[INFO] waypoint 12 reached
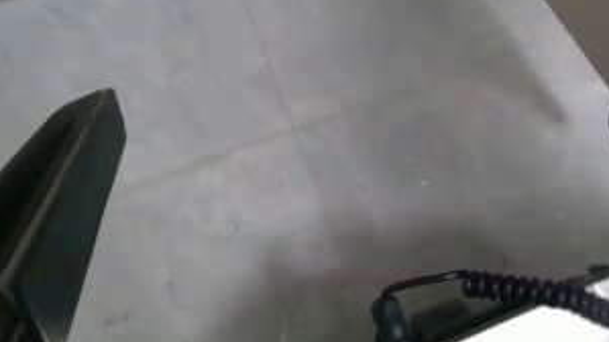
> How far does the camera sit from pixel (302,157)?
0.721 metres.
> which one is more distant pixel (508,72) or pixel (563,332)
Pixel (508,72).
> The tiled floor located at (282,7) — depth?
0.740 metres.
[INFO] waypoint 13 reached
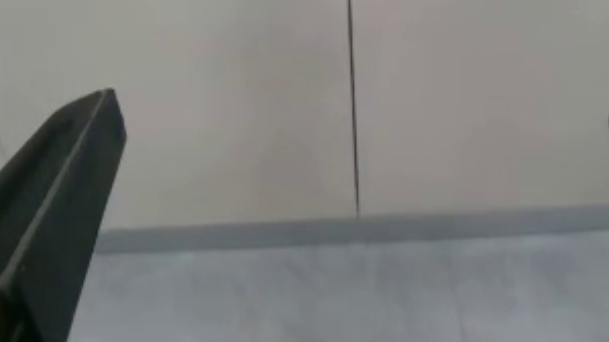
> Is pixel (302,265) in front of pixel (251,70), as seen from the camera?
No.
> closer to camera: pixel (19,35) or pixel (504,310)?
Pixel (19,35).
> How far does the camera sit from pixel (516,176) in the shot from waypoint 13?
0.713 metres.
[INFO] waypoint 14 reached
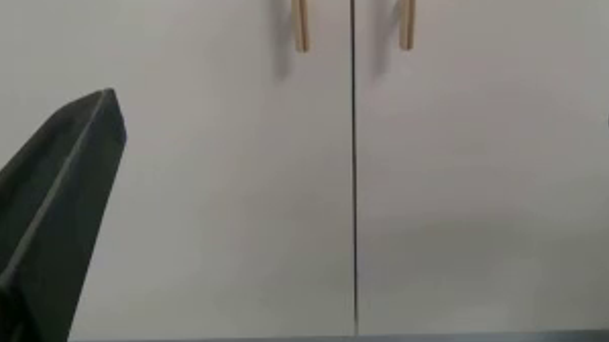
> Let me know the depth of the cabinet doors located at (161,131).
0.553 metres.
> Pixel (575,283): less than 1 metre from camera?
Yes.
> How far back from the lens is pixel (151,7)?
0.469 metres.
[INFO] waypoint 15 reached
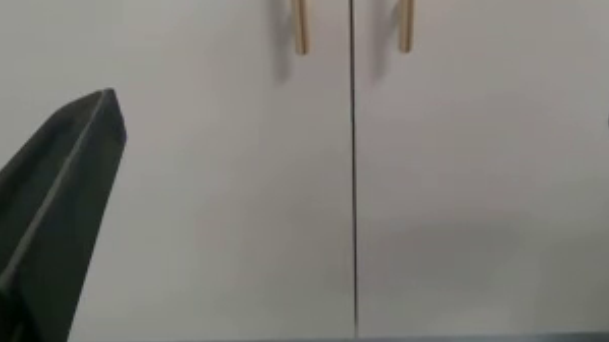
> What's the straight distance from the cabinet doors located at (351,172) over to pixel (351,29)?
0.145 metres.
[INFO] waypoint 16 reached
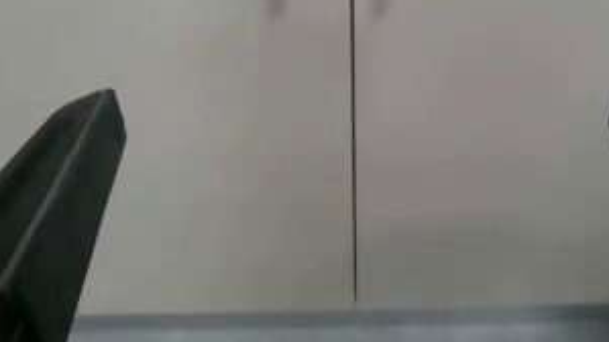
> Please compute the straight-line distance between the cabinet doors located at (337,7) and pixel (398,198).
0.209 metres.
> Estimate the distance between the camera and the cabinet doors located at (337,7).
0.471 metres.
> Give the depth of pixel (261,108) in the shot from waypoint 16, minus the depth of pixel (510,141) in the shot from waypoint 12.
-0.204 metres.
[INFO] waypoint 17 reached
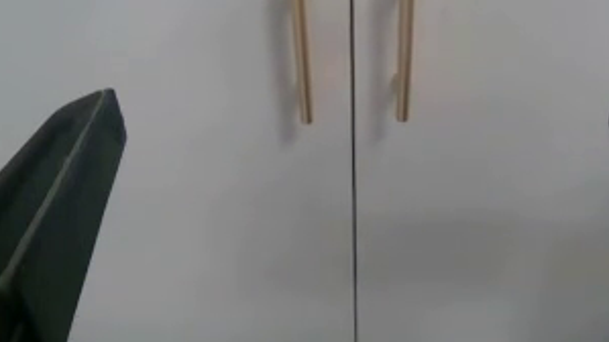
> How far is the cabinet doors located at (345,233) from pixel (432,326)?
0.198 metres.
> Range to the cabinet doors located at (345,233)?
0.642 metres.
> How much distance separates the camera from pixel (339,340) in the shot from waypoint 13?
0.768 metres.
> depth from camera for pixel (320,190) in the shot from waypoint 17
0.600 metres.
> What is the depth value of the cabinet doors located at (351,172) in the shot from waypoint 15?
0.586 metres.
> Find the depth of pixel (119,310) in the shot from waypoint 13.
0.814 metres.
